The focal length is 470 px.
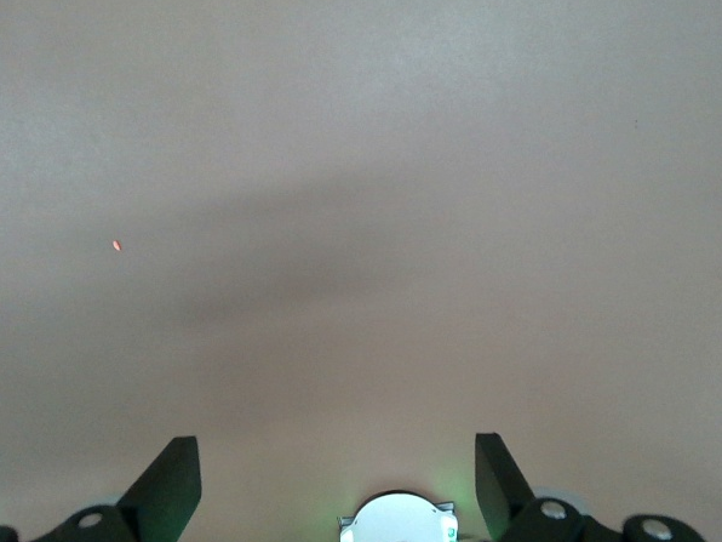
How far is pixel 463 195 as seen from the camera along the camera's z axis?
57.9 centimetres

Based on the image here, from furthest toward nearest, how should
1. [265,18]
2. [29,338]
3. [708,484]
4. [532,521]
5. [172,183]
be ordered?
1. [708,484]
2. [29,338]
3. [172,183]
4. [265,18]
5. [532,521]

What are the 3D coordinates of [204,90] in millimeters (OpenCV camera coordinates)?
(-182, -210, 543)

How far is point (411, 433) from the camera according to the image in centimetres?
69.2

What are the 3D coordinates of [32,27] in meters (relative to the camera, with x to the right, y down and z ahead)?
(-0.367, -0.272, 0.525)

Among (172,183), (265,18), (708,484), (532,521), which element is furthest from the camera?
(708,484)

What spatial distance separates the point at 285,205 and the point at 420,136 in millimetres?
186

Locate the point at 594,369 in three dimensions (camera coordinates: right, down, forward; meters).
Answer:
(0.330, 0.139, 0.654)

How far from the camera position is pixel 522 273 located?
2.002 ft

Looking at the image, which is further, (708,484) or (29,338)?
(708,484)

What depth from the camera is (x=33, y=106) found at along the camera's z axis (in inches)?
21.70

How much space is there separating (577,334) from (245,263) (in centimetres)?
45.8

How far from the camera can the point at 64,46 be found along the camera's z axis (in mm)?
530

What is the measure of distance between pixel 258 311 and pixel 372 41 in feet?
1.19

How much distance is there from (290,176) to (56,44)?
0.975 ft

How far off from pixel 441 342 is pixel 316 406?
203 millimetres

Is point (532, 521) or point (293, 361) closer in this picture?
point (532, 521)

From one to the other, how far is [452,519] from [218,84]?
705mm

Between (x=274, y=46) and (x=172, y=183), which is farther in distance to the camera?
(x=172, y=183)

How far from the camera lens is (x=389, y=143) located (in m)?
0.56

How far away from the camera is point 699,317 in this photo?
2.056ft

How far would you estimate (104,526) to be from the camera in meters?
0.10

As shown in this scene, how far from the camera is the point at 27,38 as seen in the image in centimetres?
52.8
